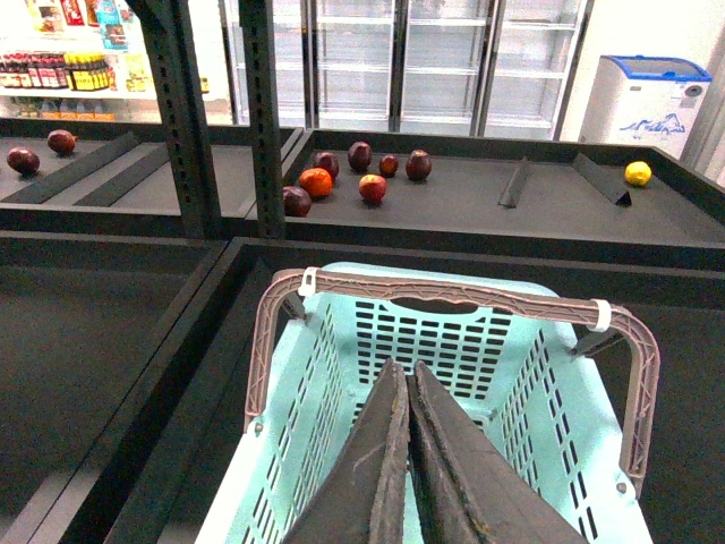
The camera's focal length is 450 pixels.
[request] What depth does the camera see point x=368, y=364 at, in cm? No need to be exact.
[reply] 60 cm
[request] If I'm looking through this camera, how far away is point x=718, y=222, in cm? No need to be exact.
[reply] 117 cm
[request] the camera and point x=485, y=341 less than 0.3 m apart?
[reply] Nope
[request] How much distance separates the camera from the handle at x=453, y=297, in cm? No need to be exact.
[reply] 31 cm
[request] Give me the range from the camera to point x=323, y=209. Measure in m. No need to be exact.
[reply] 1.15 m
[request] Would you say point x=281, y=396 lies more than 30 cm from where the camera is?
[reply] Yep
